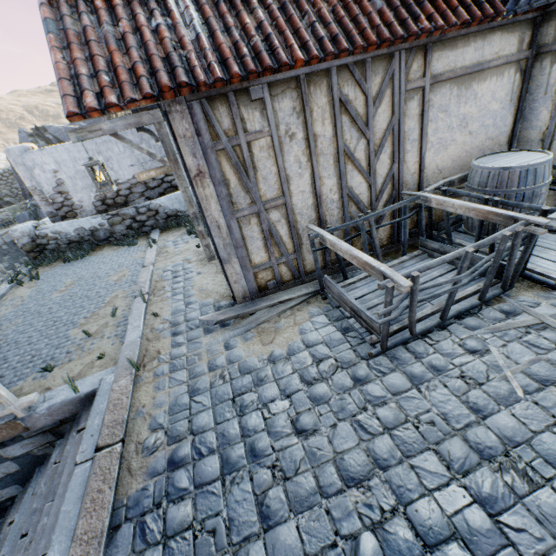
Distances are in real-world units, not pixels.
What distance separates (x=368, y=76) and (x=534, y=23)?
2.67m

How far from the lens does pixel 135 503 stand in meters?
2.43

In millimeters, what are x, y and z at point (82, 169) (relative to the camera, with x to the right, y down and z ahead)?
(-5947, -3298, 8477)

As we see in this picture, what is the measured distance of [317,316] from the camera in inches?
156

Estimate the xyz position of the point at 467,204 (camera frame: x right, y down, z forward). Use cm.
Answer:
(235, -91, 344)

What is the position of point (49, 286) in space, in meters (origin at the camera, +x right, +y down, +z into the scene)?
(-5.89, 0.21, 7.15)

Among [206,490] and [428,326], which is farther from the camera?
[428,326]

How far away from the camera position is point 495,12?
3.55 m

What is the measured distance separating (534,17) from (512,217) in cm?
320

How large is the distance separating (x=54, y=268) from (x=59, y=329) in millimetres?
4222

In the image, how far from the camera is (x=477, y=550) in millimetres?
1768

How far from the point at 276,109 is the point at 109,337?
4.32m

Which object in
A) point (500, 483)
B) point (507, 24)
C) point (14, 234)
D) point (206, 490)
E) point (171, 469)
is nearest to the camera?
point (500, 483)

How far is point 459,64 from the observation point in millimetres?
3838

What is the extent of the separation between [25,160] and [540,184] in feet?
39.4

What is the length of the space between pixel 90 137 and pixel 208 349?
13.2ft

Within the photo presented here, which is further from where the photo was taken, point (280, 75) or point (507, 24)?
point (507, 24)

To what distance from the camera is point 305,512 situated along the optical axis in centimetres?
212

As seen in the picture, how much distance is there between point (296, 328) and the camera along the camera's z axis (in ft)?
12.6

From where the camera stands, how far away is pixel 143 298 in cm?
516

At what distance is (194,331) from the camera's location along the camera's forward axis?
428 centimetres

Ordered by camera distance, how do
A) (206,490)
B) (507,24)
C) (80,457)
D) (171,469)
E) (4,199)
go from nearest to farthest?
1. (206,490)
2. (171,469)
3. (80,457)
4. (507,24)
5. (4,199)

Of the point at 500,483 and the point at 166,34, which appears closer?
the point at 500,483
